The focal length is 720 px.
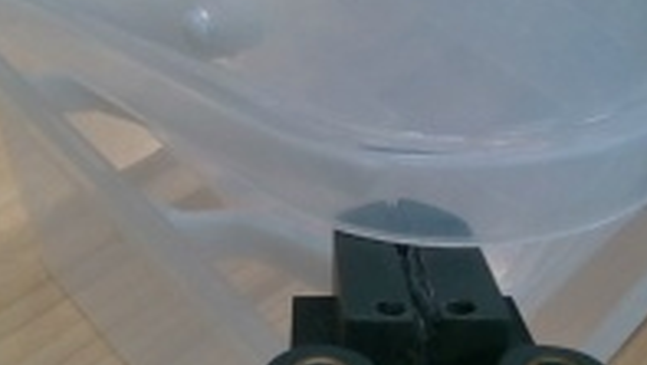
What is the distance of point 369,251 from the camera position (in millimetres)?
96

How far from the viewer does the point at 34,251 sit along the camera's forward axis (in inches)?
10.16

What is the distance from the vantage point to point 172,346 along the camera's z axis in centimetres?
20.6

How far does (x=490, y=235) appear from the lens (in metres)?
0.097

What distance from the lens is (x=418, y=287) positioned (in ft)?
0.297

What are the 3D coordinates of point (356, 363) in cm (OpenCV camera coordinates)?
(0.3, 1.9, 7.4)

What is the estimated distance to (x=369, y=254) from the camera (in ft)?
0.313

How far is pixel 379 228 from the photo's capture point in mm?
97

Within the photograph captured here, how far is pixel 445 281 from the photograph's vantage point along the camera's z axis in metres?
0.089

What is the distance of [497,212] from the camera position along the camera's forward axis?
0.311 ft
